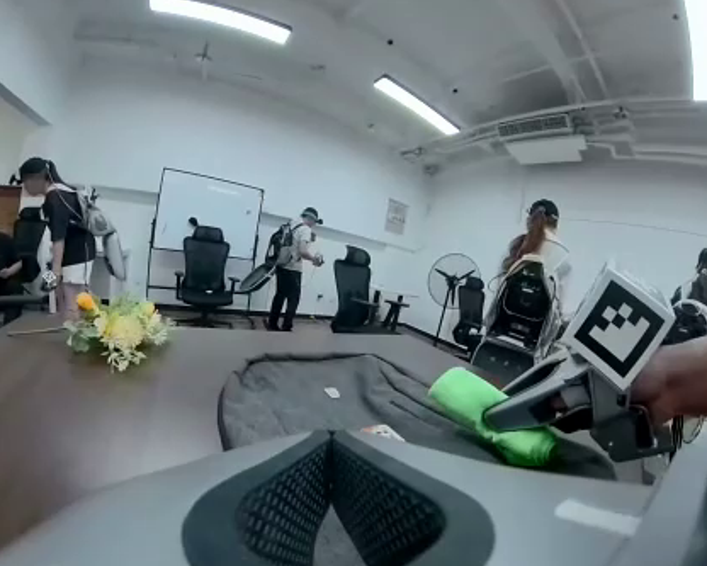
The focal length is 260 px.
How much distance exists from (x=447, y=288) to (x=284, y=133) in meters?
3.095

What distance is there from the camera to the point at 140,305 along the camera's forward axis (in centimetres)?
37.6

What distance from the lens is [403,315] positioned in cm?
482.4

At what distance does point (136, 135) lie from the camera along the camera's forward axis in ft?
7.139

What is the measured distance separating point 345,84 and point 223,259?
2619 millimetres

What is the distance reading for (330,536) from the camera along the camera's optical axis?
0.466ft

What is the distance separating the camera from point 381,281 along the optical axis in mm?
4532

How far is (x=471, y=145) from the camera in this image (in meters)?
3.352

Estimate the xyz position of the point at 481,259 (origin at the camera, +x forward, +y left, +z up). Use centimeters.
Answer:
(370.0, -192.3, 37.6)

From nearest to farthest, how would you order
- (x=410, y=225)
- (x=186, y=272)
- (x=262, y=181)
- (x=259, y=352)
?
(x=259, y=352) < (x=186, y=272) < (x=262, y=181) < (x=410, y=225)

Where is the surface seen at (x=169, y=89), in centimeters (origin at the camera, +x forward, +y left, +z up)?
(225.5, 212.4, 241.3)

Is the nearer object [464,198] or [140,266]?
[140,266]

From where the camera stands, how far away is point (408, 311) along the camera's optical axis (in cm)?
473.6

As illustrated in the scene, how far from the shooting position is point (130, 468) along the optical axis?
0.150 m

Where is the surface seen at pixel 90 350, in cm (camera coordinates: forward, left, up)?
(30.8, 46.1, -11.1)

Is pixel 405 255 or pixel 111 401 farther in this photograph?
pixel 405 255

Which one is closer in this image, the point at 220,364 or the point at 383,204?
the point at 220,364

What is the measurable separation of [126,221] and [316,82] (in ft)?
9.412

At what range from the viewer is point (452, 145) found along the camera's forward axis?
3476 millimetres

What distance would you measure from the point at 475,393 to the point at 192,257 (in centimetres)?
282.0

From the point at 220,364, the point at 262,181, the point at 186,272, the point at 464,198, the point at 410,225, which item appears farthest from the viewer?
the point at 410,225

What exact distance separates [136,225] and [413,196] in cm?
429.6

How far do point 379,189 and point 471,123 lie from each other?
169.9cm
